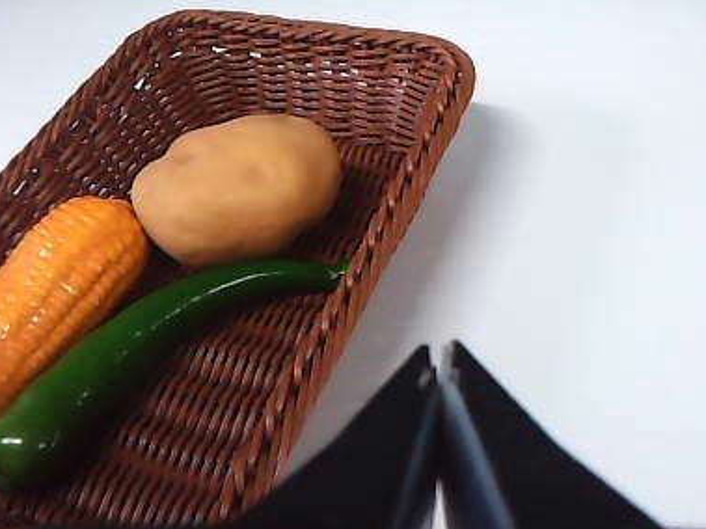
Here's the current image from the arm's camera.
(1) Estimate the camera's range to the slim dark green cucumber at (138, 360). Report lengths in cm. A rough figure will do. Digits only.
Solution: 34
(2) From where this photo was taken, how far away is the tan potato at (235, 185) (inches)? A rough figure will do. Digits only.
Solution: 14
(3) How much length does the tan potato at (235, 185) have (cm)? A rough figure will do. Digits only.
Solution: 9
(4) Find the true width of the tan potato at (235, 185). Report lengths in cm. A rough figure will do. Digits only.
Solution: 6
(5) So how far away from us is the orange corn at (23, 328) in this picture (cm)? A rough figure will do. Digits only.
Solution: 33
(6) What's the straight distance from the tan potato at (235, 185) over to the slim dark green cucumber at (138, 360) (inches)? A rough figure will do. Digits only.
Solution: 3
